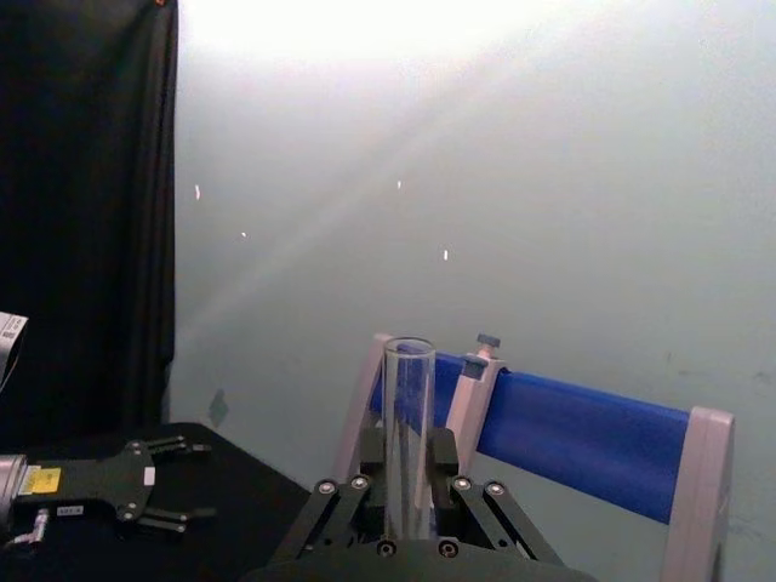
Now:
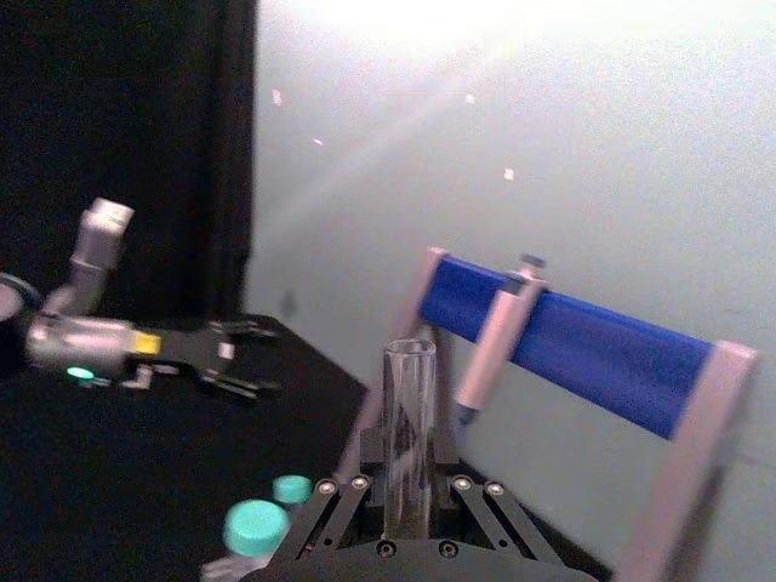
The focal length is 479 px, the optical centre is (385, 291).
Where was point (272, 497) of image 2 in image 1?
out of view
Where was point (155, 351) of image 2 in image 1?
[58, 488]
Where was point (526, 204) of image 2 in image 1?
[468, 283]
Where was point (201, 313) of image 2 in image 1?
[116, 431]
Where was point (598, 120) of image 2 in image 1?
[527, 199]
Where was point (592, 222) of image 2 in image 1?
[535, 296]
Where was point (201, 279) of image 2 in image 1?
[116, 390]
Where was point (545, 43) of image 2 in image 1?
[467, 131]
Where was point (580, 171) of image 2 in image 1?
[517, 248]
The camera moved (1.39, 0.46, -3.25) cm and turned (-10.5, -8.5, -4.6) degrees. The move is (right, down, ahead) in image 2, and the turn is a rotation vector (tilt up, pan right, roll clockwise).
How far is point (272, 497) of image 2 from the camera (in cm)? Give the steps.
In image 1: out of view, so can't triangulate
Depth ≈ 49.0 cm
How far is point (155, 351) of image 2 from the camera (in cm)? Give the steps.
In image 1: (58, 488)
Lens distortion: small
Corrected for the turn = (58, 488) rotated by (10.5, 8.5, 4.6) degrees = (157, 360)
Shift in y = 360 − 351 = 9 px, too small to triangulate
Depth ≈ 46.5 cm
